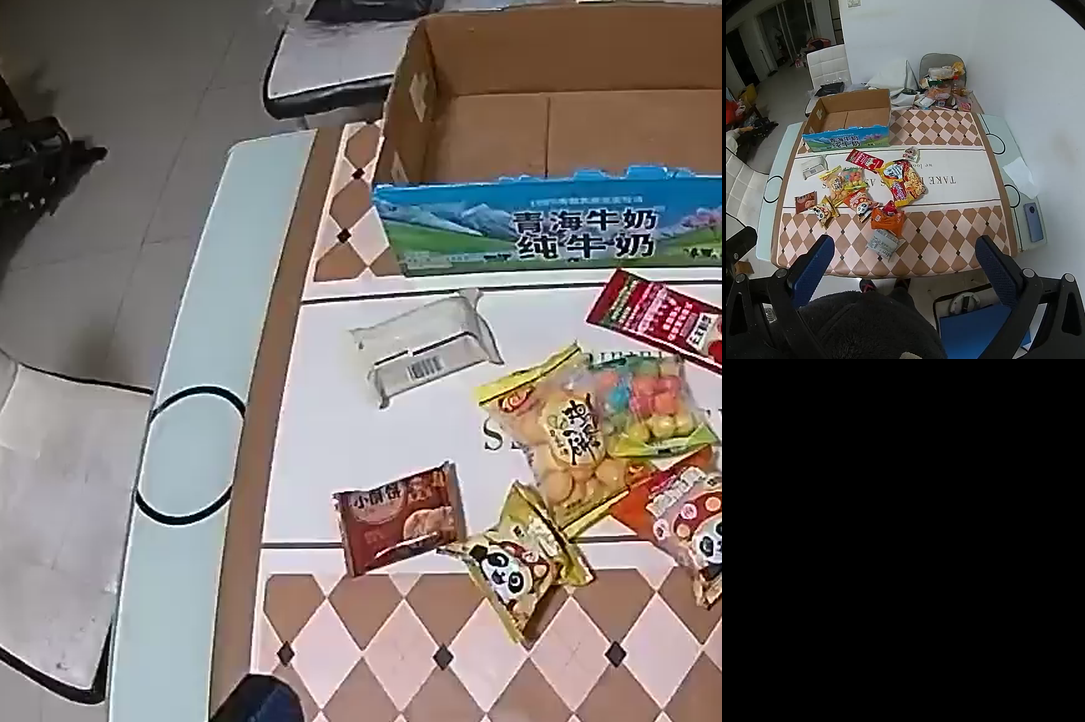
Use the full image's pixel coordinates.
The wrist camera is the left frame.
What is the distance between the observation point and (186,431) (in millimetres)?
654

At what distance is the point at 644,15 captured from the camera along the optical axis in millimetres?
656

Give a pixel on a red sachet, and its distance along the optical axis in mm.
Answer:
(672, 320), 567 mm

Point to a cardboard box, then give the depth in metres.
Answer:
(585, 133), 0.705 metres

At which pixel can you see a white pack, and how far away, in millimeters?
(423, 352), 617 millimeters

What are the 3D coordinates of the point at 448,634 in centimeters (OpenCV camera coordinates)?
(5.5, 18.8, 50.0)

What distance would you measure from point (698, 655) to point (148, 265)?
166.5 centimetres

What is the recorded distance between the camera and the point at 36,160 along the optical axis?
2.040m

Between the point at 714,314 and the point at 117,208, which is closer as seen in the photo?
the point at 714,314

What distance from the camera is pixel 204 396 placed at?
0.667 meters

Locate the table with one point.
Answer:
(211, 309)

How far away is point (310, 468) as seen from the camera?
0.597 meters

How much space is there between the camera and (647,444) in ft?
1.709

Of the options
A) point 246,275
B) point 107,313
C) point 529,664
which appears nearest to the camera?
point 529,664

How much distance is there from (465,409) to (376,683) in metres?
0.217

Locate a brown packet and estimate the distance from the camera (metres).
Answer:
(398,520), 0.551 metres

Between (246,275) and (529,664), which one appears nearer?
(529,664)

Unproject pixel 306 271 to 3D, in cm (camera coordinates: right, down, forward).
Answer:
(-5.2, -8.2, 70.3)

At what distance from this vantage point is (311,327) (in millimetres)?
668

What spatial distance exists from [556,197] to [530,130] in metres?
0.202

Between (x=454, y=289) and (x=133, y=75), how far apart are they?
217.7 cm

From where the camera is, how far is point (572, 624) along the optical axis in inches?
18.91
